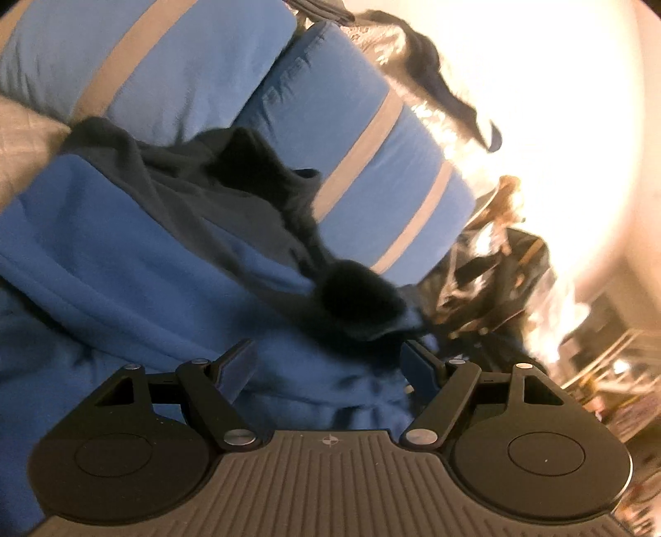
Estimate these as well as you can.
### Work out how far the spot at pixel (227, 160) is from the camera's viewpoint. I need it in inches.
13.9

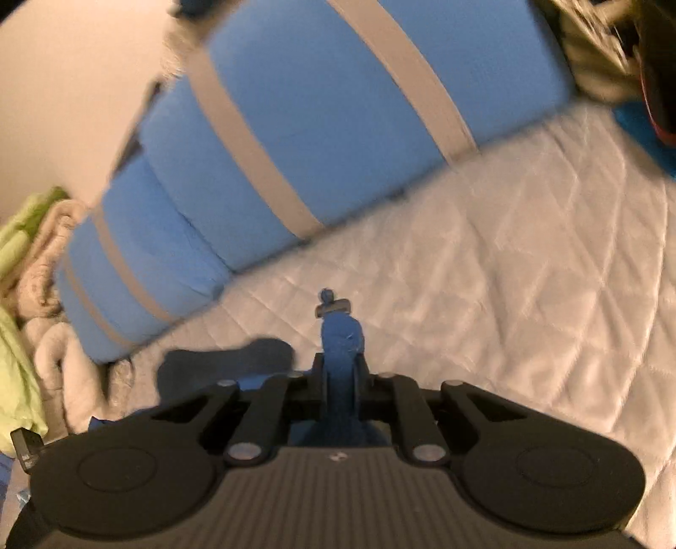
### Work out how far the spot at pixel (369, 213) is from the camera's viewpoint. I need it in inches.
15.5

